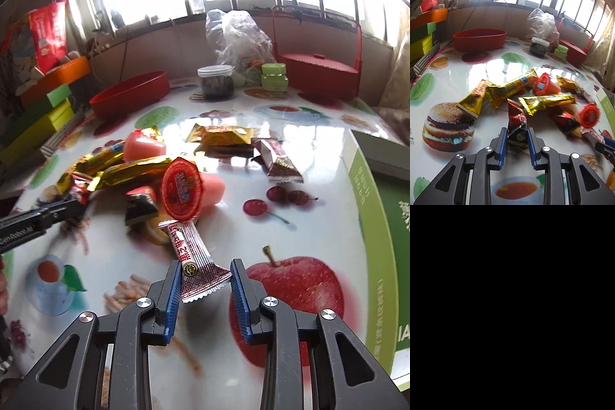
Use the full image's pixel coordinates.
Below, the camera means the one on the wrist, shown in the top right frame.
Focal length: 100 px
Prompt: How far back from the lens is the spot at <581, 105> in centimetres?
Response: 19.7 centimeters.

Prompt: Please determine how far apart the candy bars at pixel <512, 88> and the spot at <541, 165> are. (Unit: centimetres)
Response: 12.4 centimeters.

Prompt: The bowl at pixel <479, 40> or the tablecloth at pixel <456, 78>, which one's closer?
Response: The tablecloth.

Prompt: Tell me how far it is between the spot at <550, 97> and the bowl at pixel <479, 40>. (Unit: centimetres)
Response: 26.3 centimeters.

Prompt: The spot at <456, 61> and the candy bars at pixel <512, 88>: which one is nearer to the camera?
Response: The candy bars at pixel <512, 88>.

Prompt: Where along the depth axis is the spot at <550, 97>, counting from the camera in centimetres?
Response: 15.3 centimeters.

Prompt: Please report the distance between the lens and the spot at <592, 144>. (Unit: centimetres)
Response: 13.3 centimeters.

